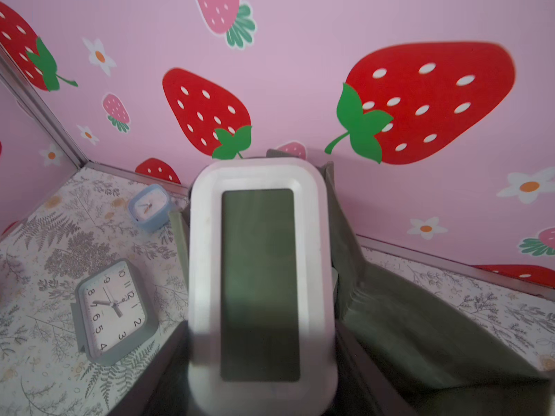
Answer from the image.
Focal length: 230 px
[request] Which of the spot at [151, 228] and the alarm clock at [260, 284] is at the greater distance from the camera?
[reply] spot at [151, 228]
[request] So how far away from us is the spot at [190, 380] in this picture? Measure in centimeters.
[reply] 7.3
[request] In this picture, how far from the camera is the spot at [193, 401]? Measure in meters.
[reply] 0.075
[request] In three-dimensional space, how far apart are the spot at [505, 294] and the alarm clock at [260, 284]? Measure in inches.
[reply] 22.2
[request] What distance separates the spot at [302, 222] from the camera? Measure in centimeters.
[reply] 8.2
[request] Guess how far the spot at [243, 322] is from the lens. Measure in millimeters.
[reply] 77
